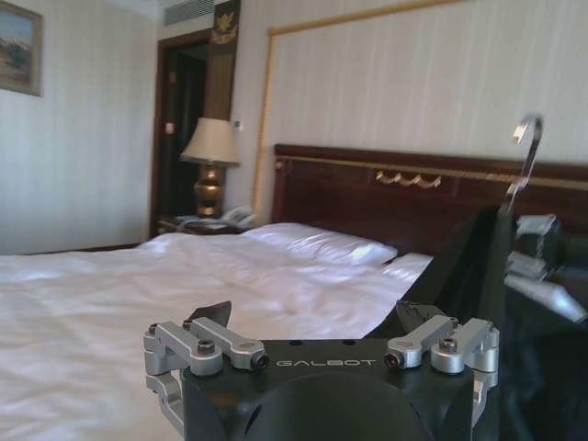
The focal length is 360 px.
1. Need the farther of the point at (x=244, y=41) and the point at (x=119, y=182) from the camera.
The point at (x=119, y=182)
2. Which is the more faraway one, the point at (x=499, y=28) or the point at (x=123, y=168)?
The point at (x=123, y=168)
3. How far from the camera would you say the point at (x=125, y=222) is? Measure in m.
3.65 m
4. Could you estimate how far the point at (x=247, y=168) is from the camera? Measure in m.
2.83 m
5. How far from the camera would you say the point at (x=112, y=167) is? Measure in m.
3.46 m
6. Not the pixel distance, the real one: how far is the point at (x=499, y=28) from the point at (x=119, y=182)? Measure in m.
3.30 m
7. What's the length of the vector from the point at (x=123, y=168) to the point at (x=125, y=222)? Measure in m.
0.54 m
